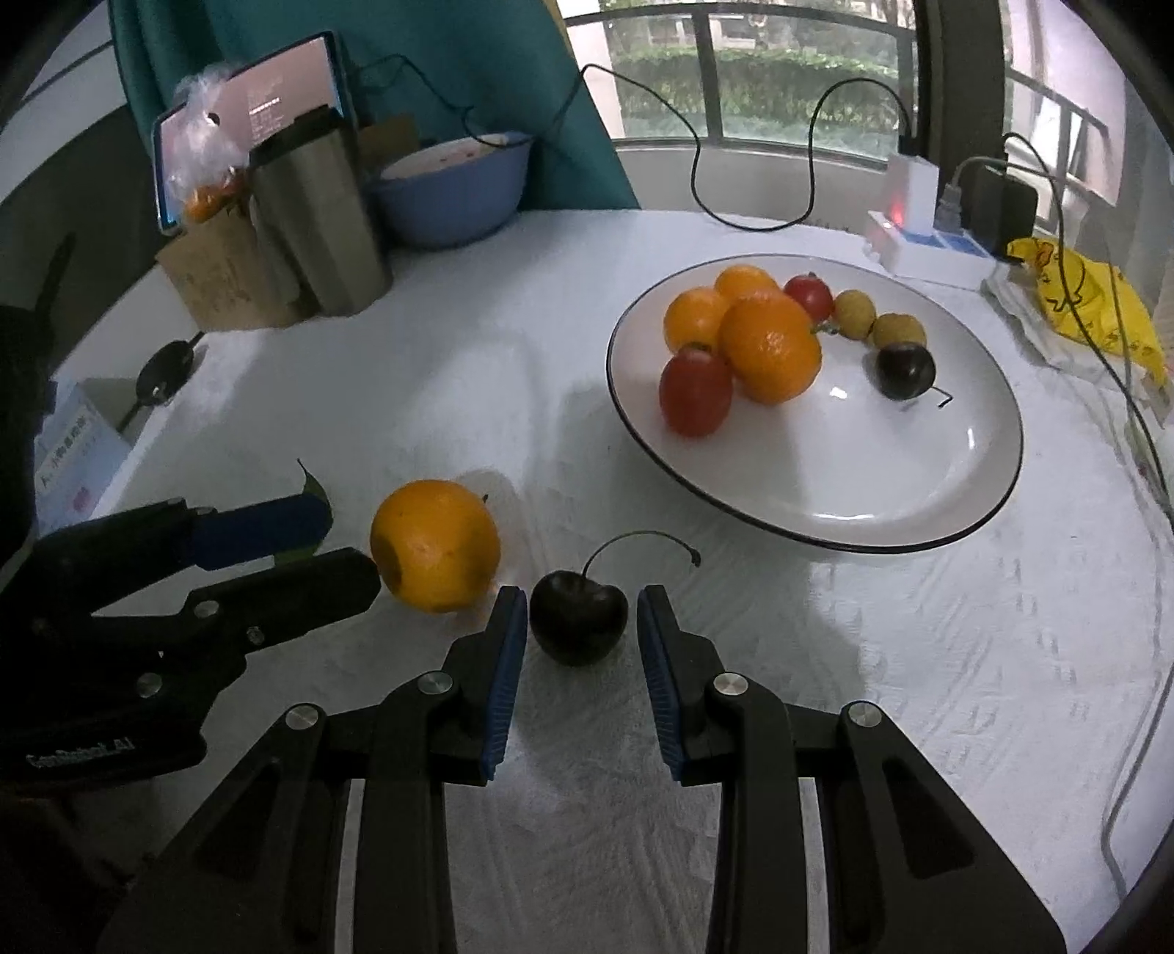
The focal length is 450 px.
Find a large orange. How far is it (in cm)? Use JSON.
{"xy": [434, 534], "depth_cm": 12.4}
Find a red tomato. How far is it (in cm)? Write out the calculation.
Location: (698, 379)
Edges: (659, 386), (732, 399)
Apparent span = sqrt((732 - 659)**2 + (399 - 386)**2) = 74 px
Real span ~ 2.6 cm
Depth = focal length * real span / apparent span = 450 * 2.6 / 74 = 15.8 cm
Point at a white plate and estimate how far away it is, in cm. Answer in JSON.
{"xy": [841, 468], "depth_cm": 14.8}
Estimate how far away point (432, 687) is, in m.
0.075
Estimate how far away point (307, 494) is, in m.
0.140
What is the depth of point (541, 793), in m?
0.105
